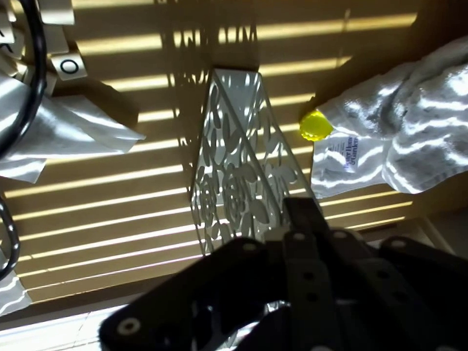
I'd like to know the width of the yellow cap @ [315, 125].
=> ~2.8cm
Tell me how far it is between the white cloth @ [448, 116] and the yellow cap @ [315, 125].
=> ~12.0cm
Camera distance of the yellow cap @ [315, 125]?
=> ~33.6cm
